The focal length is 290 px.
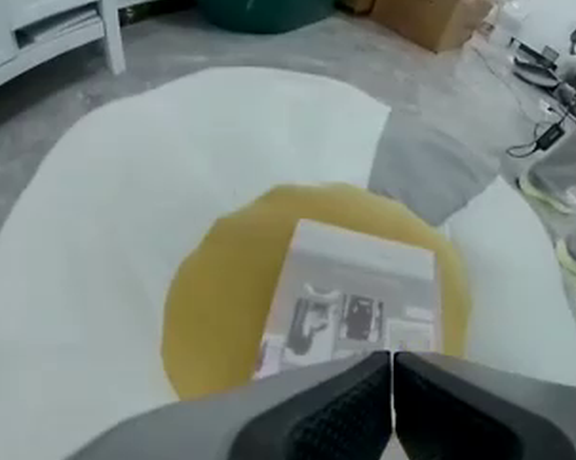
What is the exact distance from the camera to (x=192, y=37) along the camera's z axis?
1.072 meters

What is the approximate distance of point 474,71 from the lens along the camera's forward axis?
1.336 meters

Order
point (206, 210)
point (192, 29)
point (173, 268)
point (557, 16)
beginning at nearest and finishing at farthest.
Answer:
point (173, 268) → point (206, 210) → point (192, 29) → point (557, 16)

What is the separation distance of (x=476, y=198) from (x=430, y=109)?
2.354 ft

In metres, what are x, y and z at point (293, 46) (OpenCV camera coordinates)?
(-0.018, -0.759, 1.106)

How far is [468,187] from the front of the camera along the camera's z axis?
44.3cm

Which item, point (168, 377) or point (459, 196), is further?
point (459, 196)

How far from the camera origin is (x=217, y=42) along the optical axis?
1060 mm

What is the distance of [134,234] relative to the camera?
0.350m

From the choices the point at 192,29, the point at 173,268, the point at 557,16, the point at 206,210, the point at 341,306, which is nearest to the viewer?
the point at 341,306

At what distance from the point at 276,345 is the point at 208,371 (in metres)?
0.078

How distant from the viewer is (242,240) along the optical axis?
0.338m

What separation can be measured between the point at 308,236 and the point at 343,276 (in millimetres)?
52

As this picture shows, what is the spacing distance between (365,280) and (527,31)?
3725 mm

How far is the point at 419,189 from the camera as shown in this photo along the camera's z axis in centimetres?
44.5

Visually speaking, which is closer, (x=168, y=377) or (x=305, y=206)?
(x=168, y=377)

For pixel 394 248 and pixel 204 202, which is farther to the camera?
pixel 204 202

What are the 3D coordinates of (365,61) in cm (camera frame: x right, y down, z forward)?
(29.9, -74.4, 112.2)

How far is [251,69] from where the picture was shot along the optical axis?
55.8cm

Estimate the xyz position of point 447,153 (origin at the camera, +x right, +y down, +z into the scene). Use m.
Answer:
(0.302, -0.154, 0.487)

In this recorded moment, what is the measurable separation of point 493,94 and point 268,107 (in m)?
1.401

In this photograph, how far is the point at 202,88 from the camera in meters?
0.504

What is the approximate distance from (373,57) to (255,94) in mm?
938
